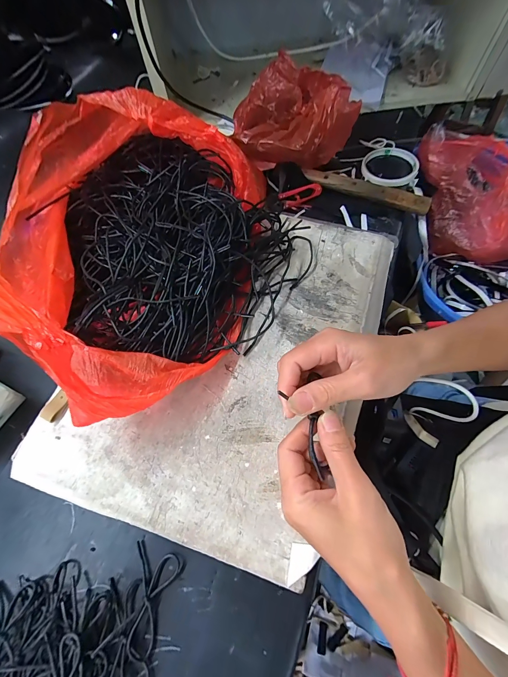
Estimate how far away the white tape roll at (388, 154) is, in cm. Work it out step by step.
Endpoints: (361, 167), (419, 167)
True span ~ 9.4 cm
Span in pixels = 419 - 361 = 58 px
Focal length ~ 290 px
Distance from the camera = focal length * true span / span in pixels = 290 * 9.4 / 58 = 47.0 cm
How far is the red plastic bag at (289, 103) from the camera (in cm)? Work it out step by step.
Endpoints: (326, 72), (262, 170)
True span ~ 18.2 cm
Span in pixels = sqrt((326 - 262)**2 + (170 - 72)**2) = 117 px
Distance from the camera = focal length * true span / span in pixels = 290 * 18.2 / 117 = 45.1 cm
